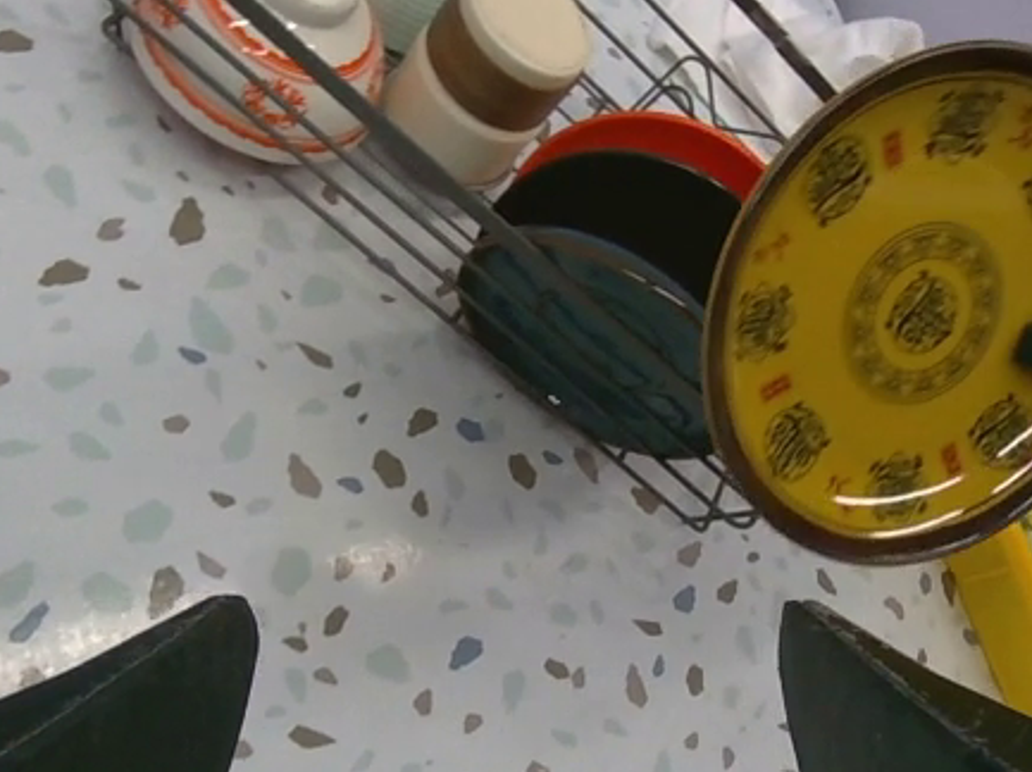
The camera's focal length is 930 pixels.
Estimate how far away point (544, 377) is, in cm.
44.0
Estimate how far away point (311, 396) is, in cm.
41.0
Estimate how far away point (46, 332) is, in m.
0.356
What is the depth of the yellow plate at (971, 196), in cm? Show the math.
Real size: about 14.9 cm
Edge pixels: (837, 555), (1019, 45)
Size in the image = sqrt((1019 - 837)^2 + (555 - 45)^2) = 542 px
Depth = focal length * real size / size in the image = 930 * 14.9 / 542 = 25.6 cm
